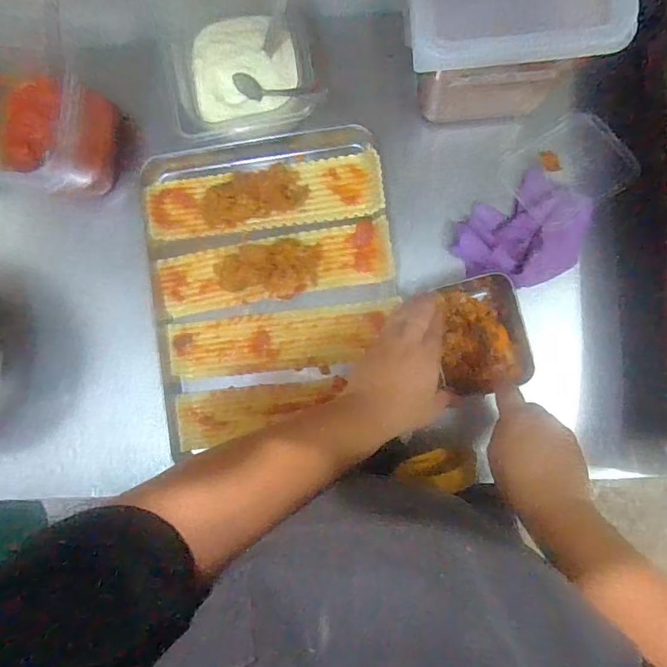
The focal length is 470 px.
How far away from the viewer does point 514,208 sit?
57.2 cm

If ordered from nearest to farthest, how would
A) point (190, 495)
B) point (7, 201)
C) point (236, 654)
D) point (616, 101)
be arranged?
point (236, 654) < point (190, 495) < point (616, 101) < point (7, 201)

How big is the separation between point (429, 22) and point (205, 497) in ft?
1.416

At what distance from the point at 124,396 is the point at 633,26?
0.681 meters

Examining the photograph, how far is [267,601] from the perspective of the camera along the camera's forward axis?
243 millimetres

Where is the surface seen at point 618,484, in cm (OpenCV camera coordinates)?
(75.7, 40.1, 125.3)

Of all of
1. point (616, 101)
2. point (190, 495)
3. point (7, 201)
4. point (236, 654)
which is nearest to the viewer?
point (236, 654)

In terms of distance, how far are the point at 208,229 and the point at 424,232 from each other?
283 millimetres

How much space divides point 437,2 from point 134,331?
0.513m

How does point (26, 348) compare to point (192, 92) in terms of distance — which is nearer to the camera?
point (192, 92)

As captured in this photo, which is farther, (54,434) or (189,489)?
(54,434)

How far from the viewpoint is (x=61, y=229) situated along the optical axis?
63.8 cm

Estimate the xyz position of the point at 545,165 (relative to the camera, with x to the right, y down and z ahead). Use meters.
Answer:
(0.253, -0.200, 0.561)

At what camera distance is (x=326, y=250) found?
604mm

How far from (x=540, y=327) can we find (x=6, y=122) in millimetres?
700

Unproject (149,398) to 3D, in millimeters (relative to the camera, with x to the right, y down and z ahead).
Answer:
(-247, 88, 632)

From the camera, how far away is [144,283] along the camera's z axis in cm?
62.6

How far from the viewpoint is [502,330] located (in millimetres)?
559

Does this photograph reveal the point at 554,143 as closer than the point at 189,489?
No

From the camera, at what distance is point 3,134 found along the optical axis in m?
0.581

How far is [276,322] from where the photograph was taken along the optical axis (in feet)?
1.973

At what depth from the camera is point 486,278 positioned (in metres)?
0.567
